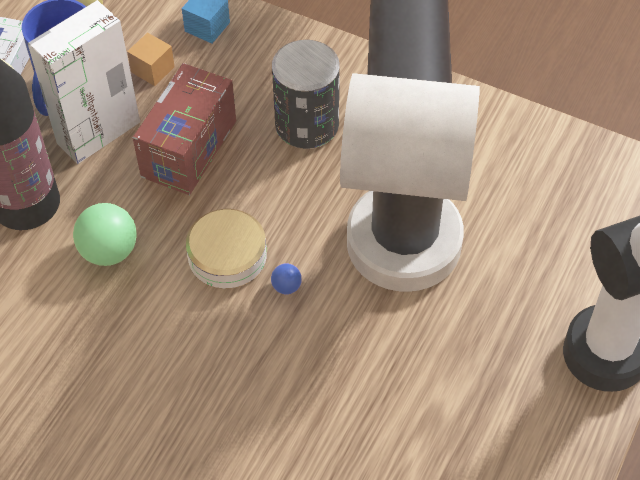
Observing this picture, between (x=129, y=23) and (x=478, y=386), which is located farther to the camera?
(x=129, y=23)

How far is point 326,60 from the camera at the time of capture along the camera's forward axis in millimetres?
1374

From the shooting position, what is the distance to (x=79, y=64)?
1.326 m

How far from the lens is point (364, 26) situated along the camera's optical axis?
7.821 ft

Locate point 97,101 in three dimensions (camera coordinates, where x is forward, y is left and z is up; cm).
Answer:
(138.7, 24.5, 15.2)

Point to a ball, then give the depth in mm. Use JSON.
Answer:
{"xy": [104, 234], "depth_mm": 1309}

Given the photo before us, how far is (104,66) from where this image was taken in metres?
1.357

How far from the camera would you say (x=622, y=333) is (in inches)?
47.49

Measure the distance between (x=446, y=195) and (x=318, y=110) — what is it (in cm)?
40.3

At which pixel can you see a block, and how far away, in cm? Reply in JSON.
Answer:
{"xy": [206, 18], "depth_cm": 150.5}

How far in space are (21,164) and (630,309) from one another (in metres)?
0.625

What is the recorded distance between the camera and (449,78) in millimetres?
1065

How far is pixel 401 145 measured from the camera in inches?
38.76

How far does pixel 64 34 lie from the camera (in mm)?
1315

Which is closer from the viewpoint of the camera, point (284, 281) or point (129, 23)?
point (284, 281)

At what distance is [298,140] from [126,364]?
1.073ft

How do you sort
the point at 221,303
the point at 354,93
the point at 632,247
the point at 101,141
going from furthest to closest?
1. the point at 101,141
2. the point at 221,303
3. the point at 632,247
4. the point at 354,93

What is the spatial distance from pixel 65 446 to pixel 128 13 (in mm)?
582

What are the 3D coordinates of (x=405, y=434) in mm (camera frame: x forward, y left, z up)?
(1248, -85, -193)
